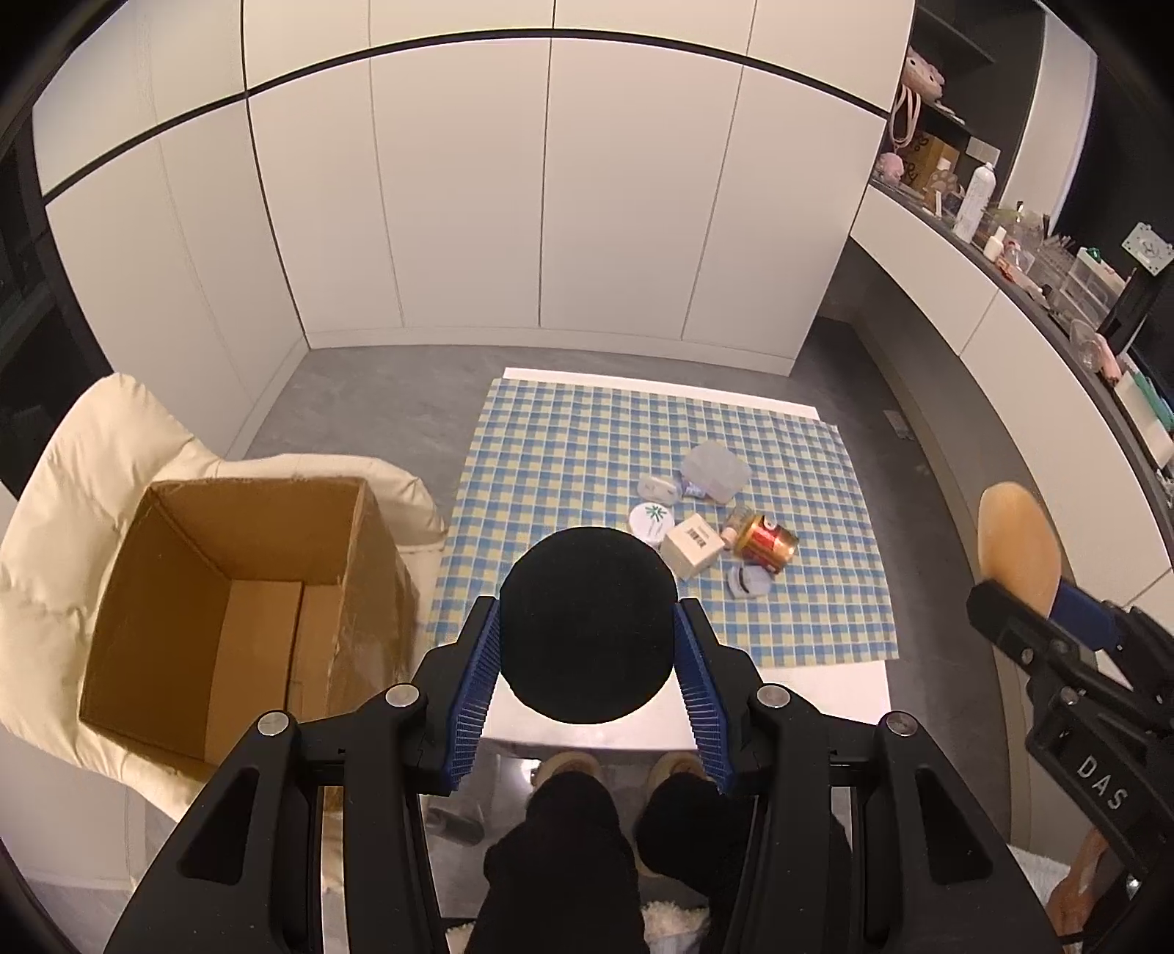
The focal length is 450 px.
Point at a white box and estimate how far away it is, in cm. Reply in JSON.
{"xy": [689, 550], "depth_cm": 48.4}
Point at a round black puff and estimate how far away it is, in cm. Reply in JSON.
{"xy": [587, 616], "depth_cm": 11.3}
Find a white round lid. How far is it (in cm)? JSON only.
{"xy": [652, 520], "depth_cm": 53.7}
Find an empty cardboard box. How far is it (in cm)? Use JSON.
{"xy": [242, 586], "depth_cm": 47.8}
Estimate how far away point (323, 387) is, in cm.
129.5
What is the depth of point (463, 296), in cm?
128.4
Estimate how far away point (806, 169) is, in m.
0.870
